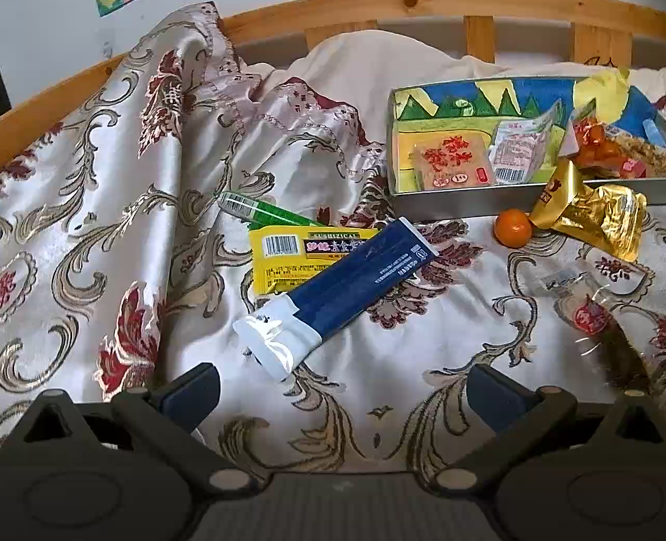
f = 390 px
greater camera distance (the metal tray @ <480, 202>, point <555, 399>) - The metal tray @ <480, 202>.
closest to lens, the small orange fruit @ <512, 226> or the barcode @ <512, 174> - The small orange fruit.
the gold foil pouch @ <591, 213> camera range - 0.273m.
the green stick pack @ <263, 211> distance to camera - 0.311m.
